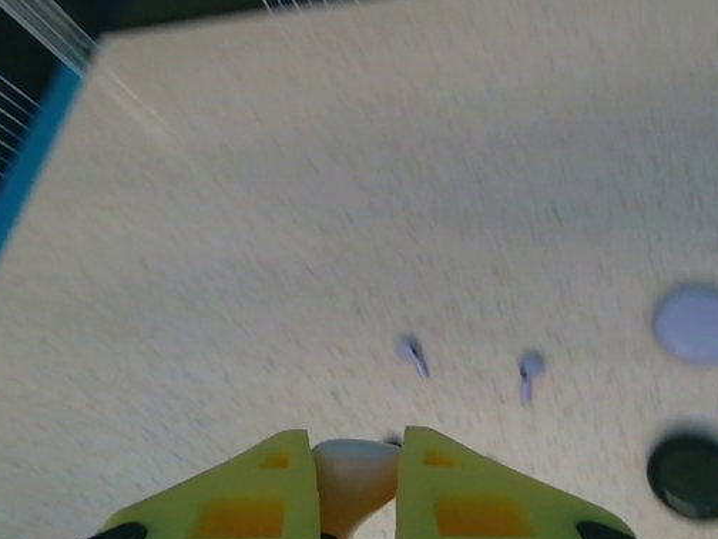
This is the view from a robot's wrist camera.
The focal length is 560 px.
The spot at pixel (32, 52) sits 73.4 centimeters from the camera.
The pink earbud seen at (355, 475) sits 8.7 centimeters from the camera.
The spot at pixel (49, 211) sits 64.0 centimeters from the camera.
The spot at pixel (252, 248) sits 51.3 centimeters from the camera.
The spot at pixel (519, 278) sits 41.6 centimeters from the camera.
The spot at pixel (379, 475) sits 8.8 centimeters from the camera.
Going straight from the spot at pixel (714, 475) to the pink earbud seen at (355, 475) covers 31.2 centimeters.
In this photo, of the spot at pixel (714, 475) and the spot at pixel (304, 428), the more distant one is the spot at pixel (304, 428).
